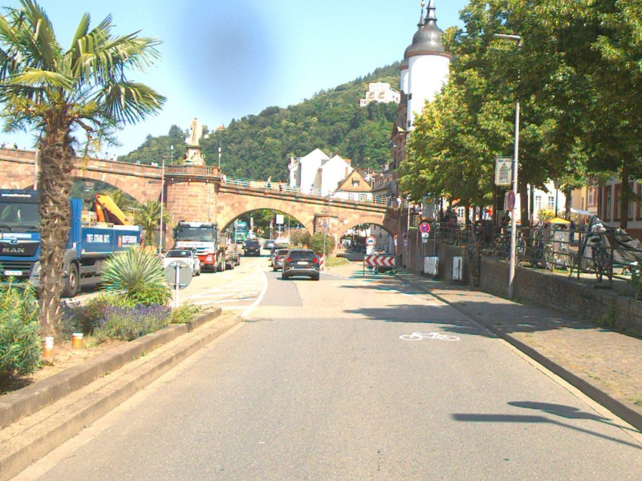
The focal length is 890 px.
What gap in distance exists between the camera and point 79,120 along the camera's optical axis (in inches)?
411

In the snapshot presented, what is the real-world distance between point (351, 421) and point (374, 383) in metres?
1.91

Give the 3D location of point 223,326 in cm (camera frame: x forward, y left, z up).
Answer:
(1545, 167, -142)

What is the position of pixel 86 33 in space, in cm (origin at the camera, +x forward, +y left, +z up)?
(1019, 263, 222)

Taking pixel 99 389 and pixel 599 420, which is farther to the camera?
pixel 99 389

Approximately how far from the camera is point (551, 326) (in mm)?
15692

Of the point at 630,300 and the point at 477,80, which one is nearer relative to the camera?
the point at 630,300

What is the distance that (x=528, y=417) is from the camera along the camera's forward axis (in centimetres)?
770

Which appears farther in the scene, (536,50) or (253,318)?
(253,318)

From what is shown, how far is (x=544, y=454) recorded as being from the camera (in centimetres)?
629

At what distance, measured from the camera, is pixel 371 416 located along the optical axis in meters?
7.74

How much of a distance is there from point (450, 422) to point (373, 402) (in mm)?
1088

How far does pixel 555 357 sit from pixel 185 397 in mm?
5047

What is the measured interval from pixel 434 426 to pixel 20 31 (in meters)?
6.51

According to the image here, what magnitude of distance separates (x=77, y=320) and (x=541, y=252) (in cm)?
1566

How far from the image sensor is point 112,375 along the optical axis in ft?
30.5

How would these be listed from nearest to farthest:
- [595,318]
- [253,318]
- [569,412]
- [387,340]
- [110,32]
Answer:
[569,412] → [110,32] → [387,340] → [595,318] → [253,318]

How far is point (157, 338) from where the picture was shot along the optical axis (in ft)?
38.1

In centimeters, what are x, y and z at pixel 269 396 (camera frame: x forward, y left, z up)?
(887, 51, -148)

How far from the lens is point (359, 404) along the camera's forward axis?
8.32 m

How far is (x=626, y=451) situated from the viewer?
6432mm

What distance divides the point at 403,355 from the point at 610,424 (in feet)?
16.6

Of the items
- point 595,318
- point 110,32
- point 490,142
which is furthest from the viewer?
point 490,142
